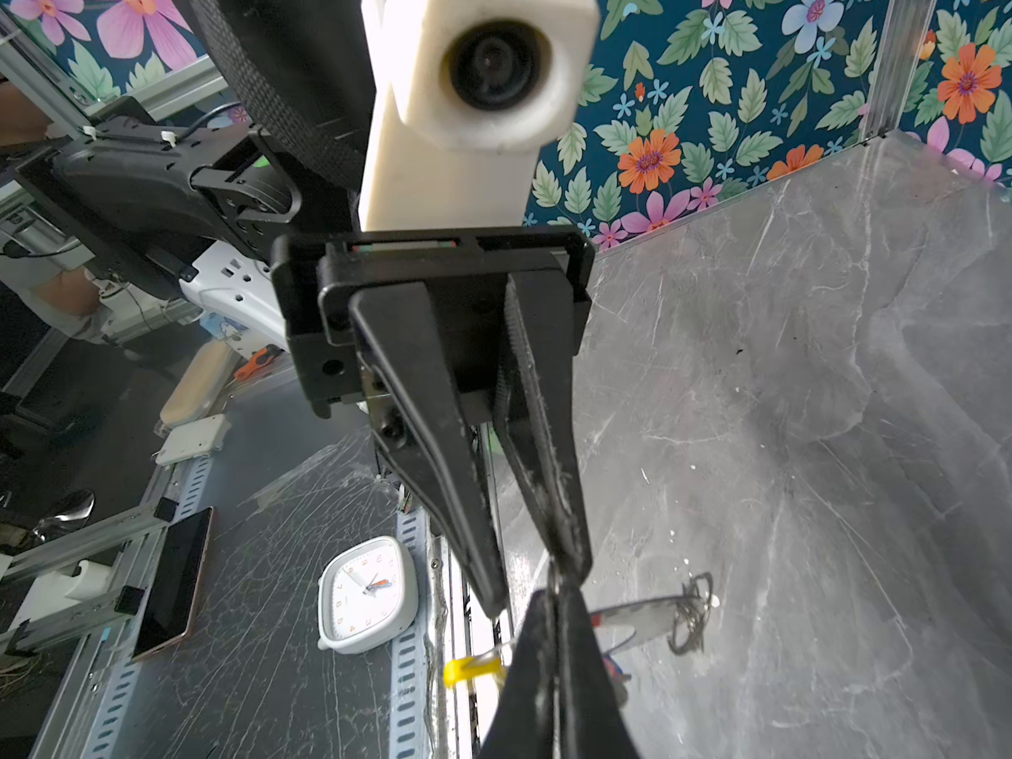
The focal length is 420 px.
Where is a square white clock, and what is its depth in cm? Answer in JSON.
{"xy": [367, 583], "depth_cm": 44.5}
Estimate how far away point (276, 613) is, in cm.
49.3
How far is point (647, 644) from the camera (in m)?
0.376
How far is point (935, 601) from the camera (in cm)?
33.6
